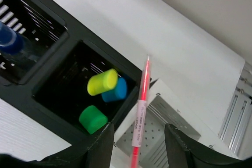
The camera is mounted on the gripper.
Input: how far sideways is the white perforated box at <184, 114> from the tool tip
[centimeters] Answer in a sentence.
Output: To line the gripper up with the white perforated box at <184, 114>, it needs to move 5.3 cm right.
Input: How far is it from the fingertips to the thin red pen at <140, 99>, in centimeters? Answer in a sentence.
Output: Right now, the thin red pen at <140, 99> is 4.7 cm from the gripper tips.
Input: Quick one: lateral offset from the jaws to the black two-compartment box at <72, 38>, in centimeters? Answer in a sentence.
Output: Laterally, the black two-compartment box at <72, 38> lies away from the gripper tips by 6.8 cm left.
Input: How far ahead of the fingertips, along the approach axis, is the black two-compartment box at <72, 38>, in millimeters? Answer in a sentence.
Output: Counting only the direction the gripper points, the black two-compartment box at <72, 38> is ahead of the jaw tips by 80 mm.
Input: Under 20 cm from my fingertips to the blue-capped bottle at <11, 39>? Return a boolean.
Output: true
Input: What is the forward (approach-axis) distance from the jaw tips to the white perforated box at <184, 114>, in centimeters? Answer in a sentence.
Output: Projected onto the approach axis, the distance from the fingertips to the white perforated box at <184, 114> comes to 4.1 cm.
